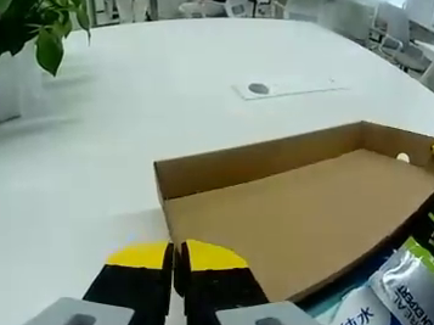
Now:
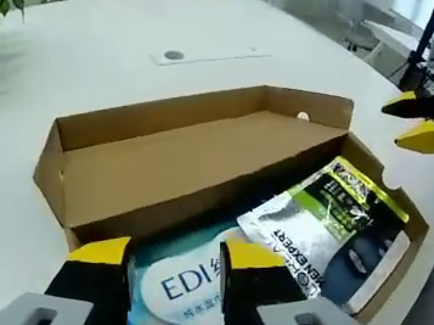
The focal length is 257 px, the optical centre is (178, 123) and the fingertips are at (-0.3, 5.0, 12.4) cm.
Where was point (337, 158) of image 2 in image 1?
out of view
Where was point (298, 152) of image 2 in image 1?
[417, 206]
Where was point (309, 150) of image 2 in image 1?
[424, 202]
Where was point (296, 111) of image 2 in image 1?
[395, 151]
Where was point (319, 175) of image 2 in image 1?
[426, 224]
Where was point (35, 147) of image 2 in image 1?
[127, 192]
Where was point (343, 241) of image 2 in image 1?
out of view
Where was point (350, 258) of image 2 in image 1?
out of view
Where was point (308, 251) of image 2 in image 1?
[424, 303]
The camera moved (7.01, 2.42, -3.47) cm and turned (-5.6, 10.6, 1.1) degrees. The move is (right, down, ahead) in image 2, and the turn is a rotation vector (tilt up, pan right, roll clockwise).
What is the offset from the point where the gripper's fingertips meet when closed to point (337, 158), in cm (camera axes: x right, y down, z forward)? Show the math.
Same point in image 1: out of view, so can't triangulate
Depth ≈ 24.9 cm
Right of the camera ≈ 18.0 cm
Down from the camera ≈ 4.0 cm
From the fingertips = (right, down, depth) - fingertips = (18.0, 4.0, 24.9) - (-0.3, 5.0, 12.4) = (18.3, -1.0, 12.5) cm
Would closing now pinch that exact spot? no
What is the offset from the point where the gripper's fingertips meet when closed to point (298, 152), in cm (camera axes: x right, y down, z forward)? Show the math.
Same point in image 1: (417, 206)
Lens distortion: too large to triangulate
Depth ≈ 21.1 cm
Right of the camera ≈ 10.7 cm
Down from the camera ≈ 2.7 cm
From the fingertips = (right, down, depth) - fingertips = (10.7, 2.7, 21.1) - (-0.3, 5.0, 12.4) = (11.0, -2.3, 8.7) cm
Would closing now pinch that exact spot? no
